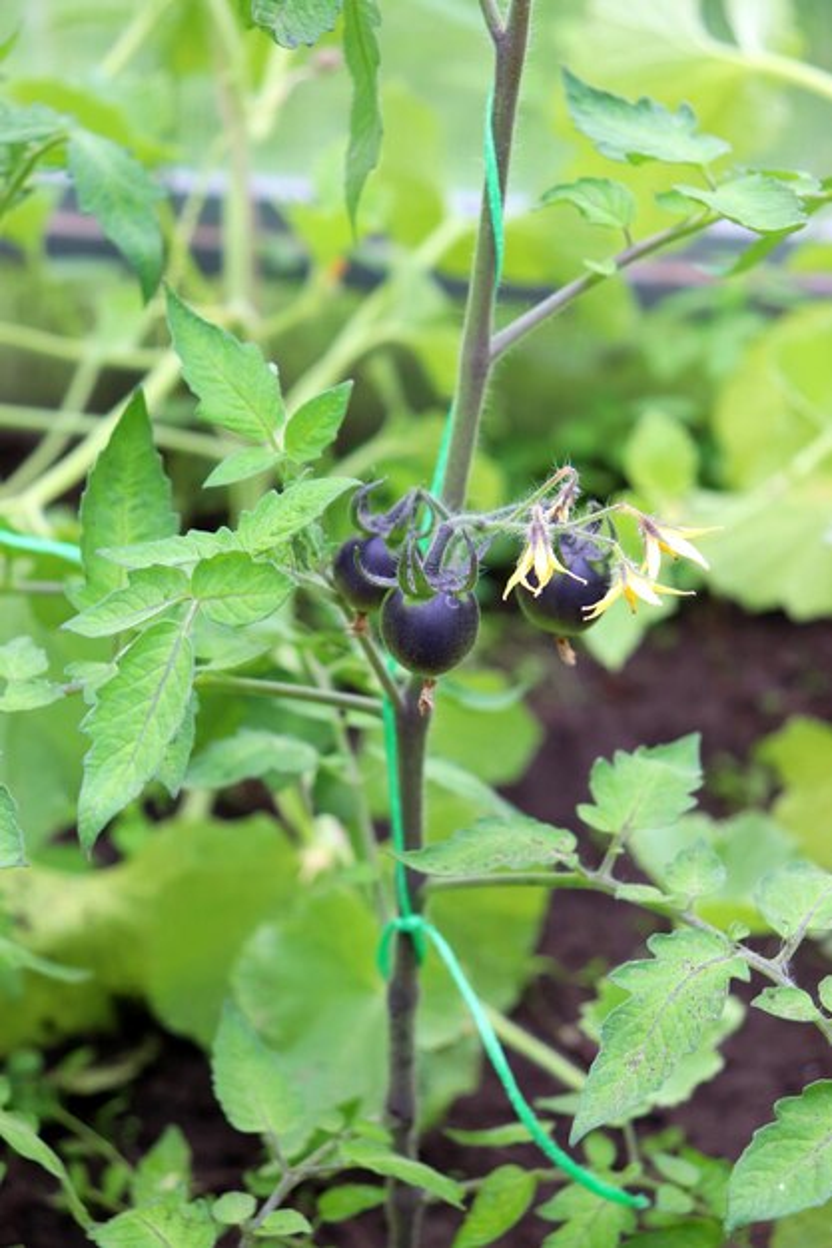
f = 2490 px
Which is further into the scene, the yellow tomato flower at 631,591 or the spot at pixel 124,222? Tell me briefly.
The spot at pixel 124,222 is the more distant one.
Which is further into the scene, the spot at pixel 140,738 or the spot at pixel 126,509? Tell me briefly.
The spot at pixel 126,509 is the more distant one.
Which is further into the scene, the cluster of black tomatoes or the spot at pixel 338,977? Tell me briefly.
The spot at pixel 338,977 is the more distant one.
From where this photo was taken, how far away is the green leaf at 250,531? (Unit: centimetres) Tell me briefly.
It's about 67.7cm away.
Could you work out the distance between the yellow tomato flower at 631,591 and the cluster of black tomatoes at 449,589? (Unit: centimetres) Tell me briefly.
Estimated: 5.1cm.
